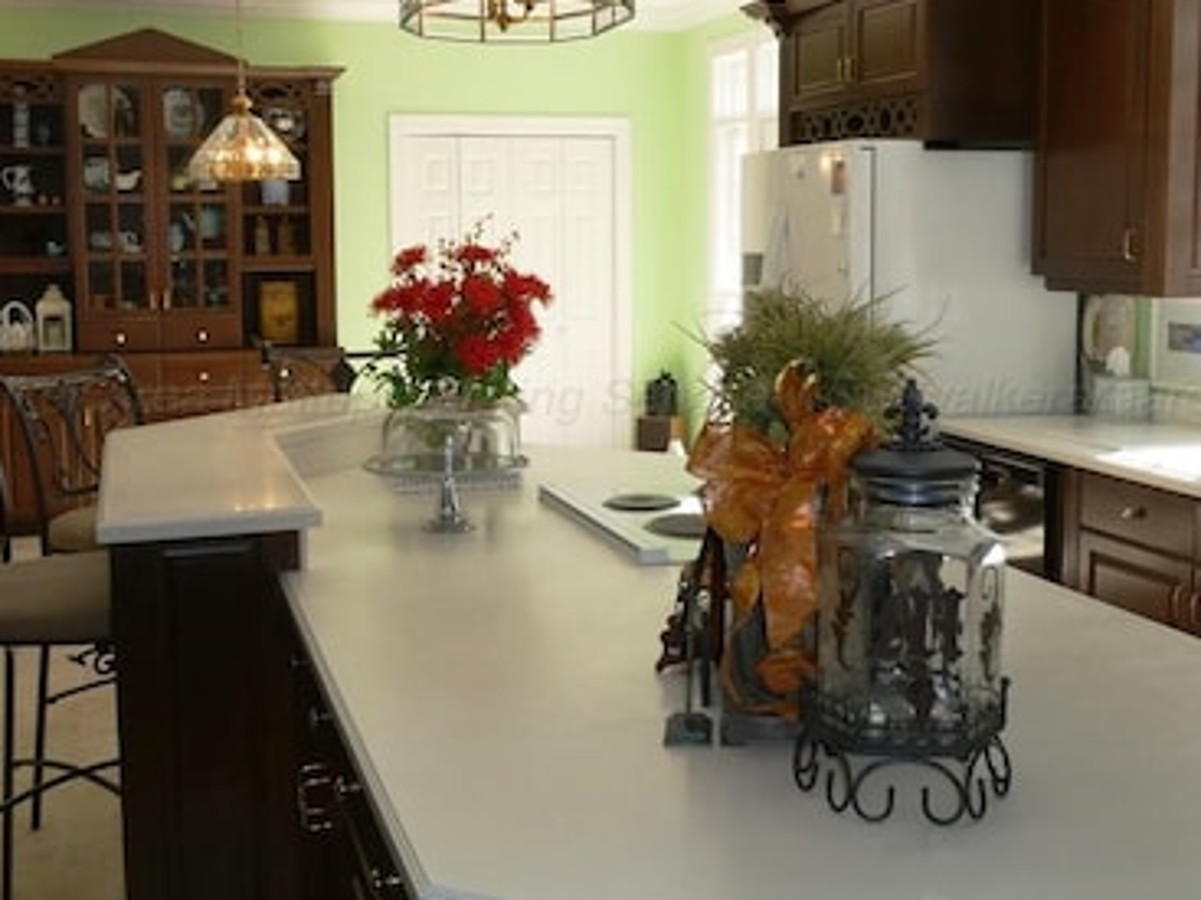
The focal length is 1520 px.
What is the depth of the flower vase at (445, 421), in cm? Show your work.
Endpoints: (374, 456), (526, 455)
True span ≈ 33.7 cm
Span in pixels = √((526 - 374)² + (456 - 455)²) = 152 px
Depth = focal length · true span / span in pixels = 1520 · 33.7 / 152 = 337.0 cm
